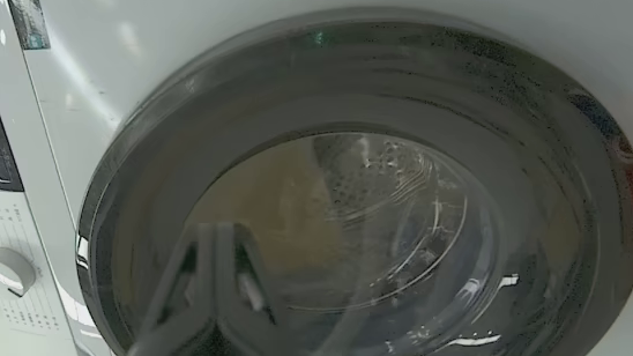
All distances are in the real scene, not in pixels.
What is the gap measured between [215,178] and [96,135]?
0.353 ft

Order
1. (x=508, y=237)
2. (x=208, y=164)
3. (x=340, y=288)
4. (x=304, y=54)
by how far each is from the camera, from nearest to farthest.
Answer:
(x=304, y=54), (x=208, y=164), (x=508, y=237), (x=340, y=288)

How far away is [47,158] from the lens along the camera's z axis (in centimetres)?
46.8

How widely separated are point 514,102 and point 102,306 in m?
0.385

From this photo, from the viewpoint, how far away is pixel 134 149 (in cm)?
41.6

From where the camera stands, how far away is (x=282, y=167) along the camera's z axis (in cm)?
51.9

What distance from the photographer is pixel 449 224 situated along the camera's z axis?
590 mm

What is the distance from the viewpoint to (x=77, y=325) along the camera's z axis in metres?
0.571

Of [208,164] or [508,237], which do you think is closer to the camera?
[208,164]

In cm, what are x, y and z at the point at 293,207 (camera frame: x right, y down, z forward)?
(-2.4, 2.8, 55.2)

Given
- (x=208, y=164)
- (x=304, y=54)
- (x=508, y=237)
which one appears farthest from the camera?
(x=508, y=237)

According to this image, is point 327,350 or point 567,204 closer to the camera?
point 567,204

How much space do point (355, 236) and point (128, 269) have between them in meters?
0.227

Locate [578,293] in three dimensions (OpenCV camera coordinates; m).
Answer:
(0.225, 0.102, 0.542)

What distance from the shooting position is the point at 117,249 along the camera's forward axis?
0.478 meters

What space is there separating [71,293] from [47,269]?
34mm

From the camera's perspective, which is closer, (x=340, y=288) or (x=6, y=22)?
(x=6, y=22)

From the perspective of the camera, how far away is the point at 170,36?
0.424 metres

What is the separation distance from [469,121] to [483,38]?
68 mm

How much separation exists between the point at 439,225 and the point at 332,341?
176 millimetres

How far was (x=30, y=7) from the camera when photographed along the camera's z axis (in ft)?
1.315

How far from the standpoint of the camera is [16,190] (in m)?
0.484

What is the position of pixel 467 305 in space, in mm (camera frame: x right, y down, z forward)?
(150, 131, 613)
